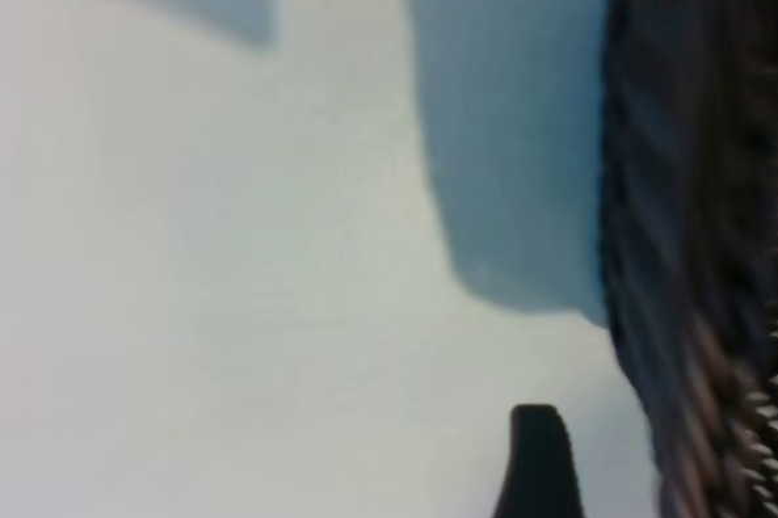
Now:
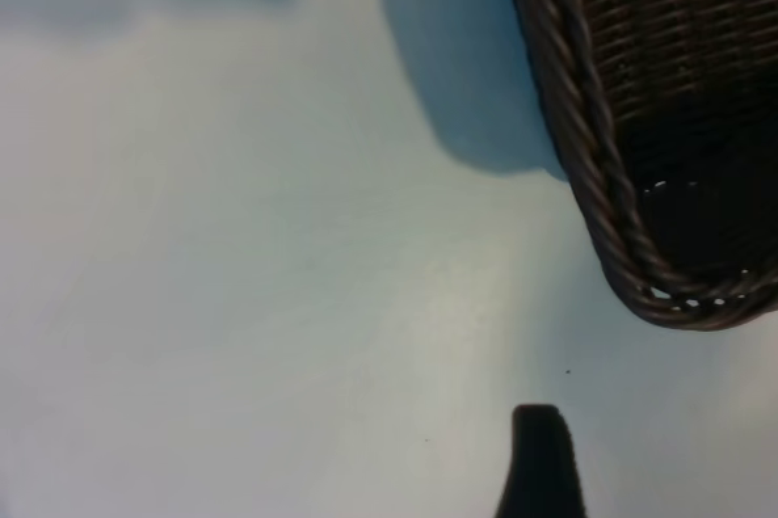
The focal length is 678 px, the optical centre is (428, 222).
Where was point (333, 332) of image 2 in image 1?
out of view
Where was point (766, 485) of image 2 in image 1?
out of view
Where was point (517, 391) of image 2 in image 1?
out of view
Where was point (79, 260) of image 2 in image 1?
out of view
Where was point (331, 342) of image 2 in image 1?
out of view
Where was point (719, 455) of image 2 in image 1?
out of view
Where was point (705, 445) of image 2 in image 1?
out of view
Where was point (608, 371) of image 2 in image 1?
out of view
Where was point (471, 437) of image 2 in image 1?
out of view
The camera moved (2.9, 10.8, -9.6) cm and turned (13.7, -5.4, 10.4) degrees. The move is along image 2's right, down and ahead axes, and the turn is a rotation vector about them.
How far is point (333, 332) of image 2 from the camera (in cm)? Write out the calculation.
In image 1: out of view, so can't triangulate
Depth ~ 26.6 cm
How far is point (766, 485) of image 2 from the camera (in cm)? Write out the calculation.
In image 1: out of view, so can't triangulate
Depth ~ 34.1 cm
